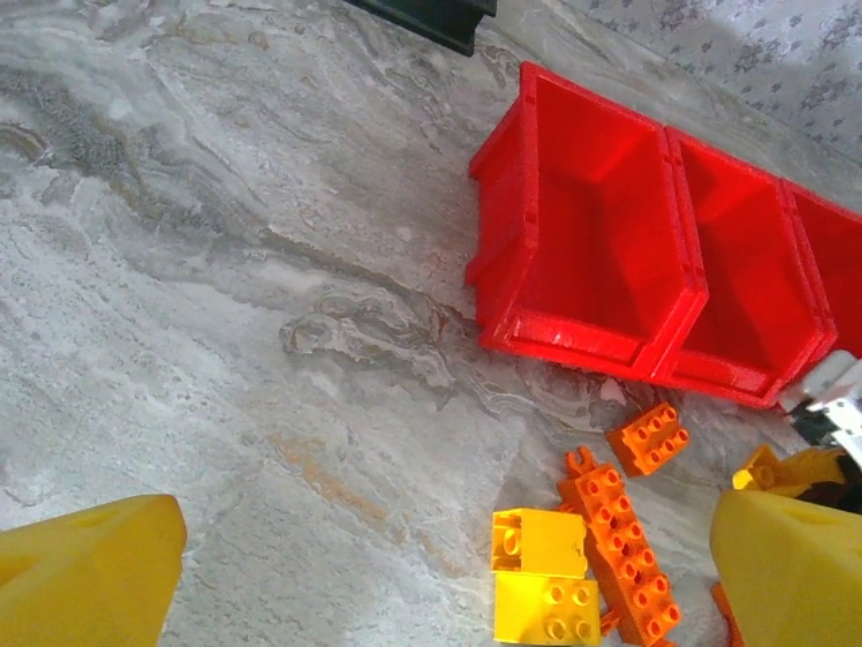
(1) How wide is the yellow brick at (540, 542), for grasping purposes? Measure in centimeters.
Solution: 3.1
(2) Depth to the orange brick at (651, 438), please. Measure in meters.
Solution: 0.343
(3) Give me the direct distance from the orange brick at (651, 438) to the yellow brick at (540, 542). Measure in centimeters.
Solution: 11.9
